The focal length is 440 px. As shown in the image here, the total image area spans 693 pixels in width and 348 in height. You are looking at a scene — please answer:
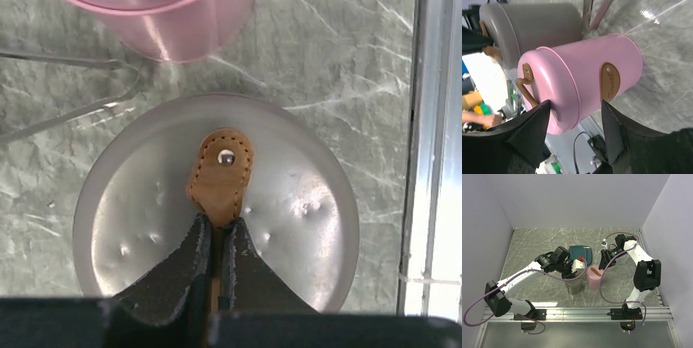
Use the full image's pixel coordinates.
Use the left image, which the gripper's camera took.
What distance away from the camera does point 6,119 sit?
0.31 m

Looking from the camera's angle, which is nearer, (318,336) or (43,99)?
(318,336)

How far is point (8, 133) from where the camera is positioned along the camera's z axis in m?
0.30

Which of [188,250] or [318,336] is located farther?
[188,250]

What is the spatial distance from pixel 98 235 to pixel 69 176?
17.4cm

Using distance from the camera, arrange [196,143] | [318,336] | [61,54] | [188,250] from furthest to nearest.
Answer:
[61,54]
[196,143]
[188,250]
[318,336]

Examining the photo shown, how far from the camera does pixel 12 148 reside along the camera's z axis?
1.019 feet

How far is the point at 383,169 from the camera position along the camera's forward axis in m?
0.31

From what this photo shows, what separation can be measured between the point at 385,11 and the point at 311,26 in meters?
0.05

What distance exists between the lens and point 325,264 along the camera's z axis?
6.06 inches

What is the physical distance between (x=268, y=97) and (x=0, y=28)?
19.1cm

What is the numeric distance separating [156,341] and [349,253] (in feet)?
0.40

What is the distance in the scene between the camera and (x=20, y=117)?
0.31m

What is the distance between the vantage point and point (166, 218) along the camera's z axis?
0.15 meters

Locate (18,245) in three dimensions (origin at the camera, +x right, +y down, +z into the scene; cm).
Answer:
(-15.3, 5.2, 31.7)

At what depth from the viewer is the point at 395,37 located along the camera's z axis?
0.30 meters

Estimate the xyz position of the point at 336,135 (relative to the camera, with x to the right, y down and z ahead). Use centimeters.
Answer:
(7.6, -2.7, 31.1)
